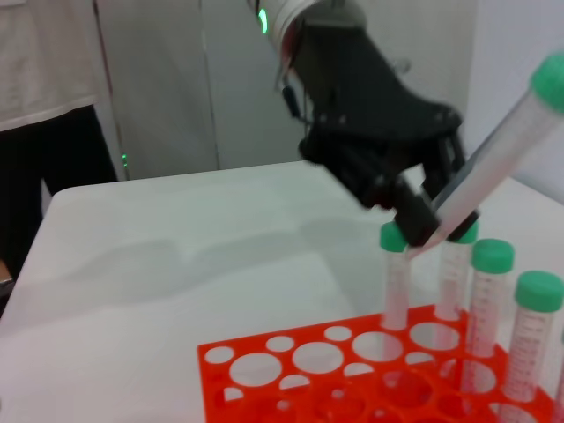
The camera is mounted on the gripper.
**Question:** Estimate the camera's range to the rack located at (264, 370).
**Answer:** 15.4 inches

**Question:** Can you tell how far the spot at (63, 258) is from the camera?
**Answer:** 22.1 inches

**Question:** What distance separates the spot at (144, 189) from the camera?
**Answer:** 29.1 inches

